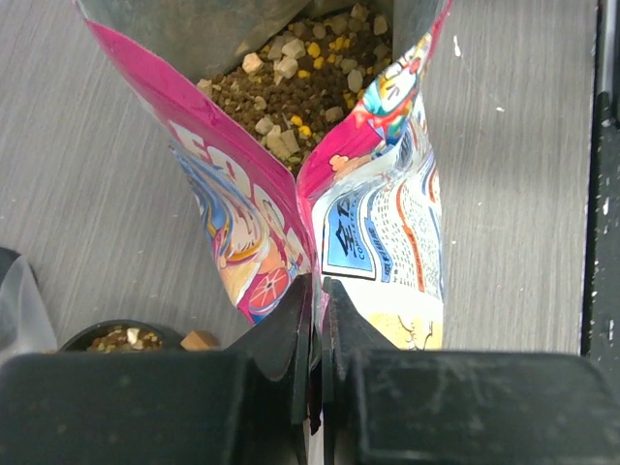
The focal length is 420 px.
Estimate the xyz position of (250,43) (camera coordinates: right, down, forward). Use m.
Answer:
(-0.044, -0.141, 0.312)

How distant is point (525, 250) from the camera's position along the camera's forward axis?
40.8 cm

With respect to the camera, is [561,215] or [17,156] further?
[17,156]

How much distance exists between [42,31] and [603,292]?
0.68m

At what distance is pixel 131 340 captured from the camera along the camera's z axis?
1.214 ft

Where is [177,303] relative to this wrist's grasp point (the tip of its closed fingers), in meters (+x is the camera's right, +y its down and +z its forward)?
(-0.131, 0.051, 0.266)

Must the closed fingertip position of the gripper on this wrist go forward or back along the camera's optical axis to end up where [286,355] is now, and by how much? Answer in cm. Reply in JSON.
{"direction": "back", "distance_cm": 7.2}

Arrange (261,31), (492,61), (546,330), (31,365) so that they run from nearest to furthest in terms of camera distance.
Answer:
(31,365)
(261,31)
(546,330)
(492,61)

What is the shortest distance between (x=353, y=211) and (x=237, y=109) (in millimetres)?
185

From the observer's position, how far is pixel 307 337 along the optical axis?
9.1 cm

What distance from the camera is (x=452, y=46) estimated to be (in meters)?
0.47

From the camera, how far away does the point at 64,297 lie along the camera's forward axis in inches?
16.70

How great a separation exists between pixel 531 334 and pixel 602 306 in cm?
7.5

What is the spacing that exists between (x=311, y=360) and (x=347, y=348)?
14 mm

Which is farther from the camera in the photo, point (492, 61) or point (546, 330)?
point (492, 61)

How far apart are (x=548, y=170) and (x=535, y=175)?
0.051 ft

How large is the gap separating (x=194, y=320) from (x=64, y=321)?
0.428ft

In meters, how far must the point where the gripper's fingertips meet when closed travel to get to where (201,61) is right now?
0.21

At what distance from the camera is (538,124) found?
0.44m

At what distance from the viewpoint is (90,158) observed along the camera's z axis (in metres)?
0.46

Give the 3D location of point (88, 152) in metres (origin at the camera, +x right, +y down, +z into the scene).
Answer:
(-0.241, -0.087, 0.462)

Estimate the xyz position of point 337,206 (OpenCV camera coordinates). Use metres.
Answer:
(0.010, -0.009, 0.150)

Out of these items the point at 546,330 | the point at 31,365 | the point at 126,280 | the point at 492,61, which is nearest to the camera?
the point at 31,365

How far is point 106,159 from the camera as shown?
45.9 cm

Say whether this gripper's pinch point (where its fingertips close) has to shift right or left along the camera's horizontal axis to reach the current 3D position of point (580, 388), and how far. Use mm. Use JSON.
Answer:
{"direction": "right", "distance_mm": 19}

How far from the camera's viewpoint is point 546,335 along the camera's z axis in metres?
0.39

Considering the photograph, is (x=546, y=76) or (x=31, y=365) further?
(x=546, y=76)
